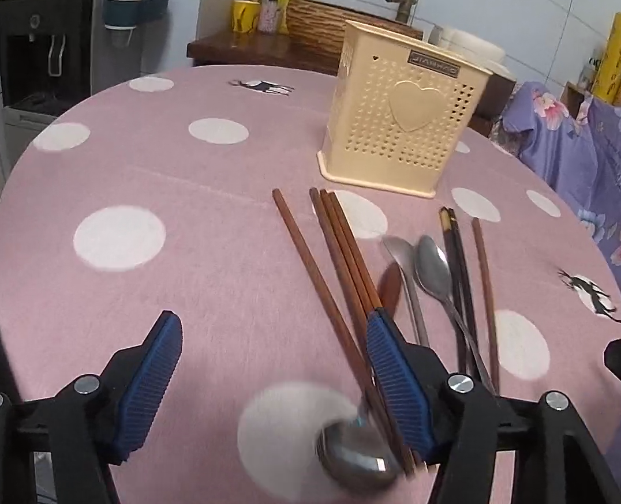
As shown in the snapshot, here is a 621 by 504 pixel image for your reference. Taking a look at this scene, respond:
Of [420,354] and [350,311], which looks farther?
[350,311]

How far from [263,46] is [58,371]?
884 millimetres

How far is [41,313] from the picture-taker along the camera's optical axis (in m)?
0.17

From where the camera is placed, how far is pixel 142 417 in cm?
7.0

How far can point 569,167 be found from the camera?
75.6 cm

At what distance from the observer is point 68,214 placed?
0.758ft

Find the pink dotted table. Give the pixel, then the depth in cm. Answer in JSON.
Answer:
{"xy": [135, 298], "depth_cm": 19.9}

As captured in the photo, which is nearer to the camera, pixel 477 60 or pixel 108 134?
pixel 108 134

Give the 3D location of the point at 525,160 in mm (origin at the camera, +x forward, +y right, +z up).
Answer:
(769, 560, 219)

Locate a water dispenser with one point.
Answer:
(55, 27)

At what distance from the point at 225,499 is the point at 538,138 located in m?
0.95

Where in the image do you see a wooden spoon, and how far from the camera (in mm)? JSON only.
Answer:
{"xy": [391, 286], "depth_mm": 249}

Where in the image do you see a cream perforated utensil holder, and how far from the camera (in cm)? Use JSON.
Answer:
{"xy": [401, 125], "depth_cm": 31.5}

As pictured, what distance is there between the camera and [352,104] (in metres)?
0.30

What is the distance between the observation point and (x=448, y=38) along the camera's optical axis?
0.67 metres

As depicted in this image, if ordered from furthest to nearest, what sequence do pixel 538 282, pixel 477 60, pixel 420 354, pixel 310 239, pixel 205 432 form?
pixel 477 60 > pixel 538 282 > pixel 310 239 > pixel 205 432 > pixel 420 354

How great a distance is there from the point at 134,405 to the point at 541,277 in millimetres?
385

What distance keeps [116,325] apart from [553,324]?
1.160ft

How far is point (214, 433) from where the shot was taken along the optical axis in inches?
6.08

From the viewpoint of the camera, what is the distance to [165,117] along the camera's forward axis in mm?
383

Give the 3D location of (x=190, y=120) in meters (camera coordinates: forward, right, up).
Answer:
(0.390, -0.144, 0.159)
